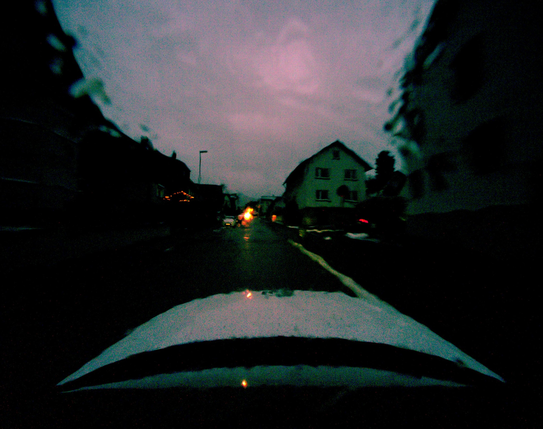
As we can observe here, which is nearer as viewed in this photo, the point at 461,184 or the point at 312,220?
the point at 461,184

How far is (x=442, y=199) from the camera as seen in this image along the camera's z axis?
7.66 m

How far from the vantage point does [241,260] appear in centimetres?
725

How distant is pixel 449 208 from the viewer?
7.19 metres

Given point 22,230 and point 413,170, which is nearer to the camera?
point 22,230

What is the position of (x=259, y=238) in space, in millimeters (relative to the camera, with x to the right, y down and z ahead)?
(-1082, 1686, 13822)

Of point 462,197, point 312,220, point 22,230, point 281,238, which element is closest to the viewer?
point 22,230

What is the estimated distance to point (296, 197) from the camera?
3176 cm

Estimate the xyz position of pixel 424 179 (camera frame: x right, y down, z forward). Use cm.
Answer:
(682, -153, 928)

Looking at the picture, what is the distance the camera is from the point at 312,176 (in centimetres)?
2692

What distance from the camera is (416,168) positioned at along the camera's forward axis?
10151mm

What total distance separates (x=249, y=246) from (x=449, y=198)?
27.7 feet

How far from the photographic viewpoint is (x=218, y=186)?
45.1 m

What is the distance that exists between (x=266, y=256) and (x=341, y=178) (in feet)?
75.0

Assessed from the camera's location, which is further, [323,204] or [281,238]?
[323,204]

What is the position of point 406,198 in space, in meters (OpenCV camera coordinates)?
(7.56, -0.86, 11.69)

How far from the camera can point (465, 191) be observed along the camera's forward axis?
6334 mm

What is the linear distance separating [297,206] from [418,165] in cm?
2155

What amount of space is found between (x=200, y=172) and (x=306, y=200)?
13376 mm

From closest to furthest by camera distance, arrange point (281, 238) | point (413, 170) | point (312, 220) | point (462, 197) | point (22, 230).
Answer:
point (22, 230) < point (462, 197) < point (413, 170) < point (281, 238) < point (312, 220)

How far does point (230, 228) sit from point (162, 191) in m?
9.11

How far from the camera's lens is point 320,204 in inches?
1057

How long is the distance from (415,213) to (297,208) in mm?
17348
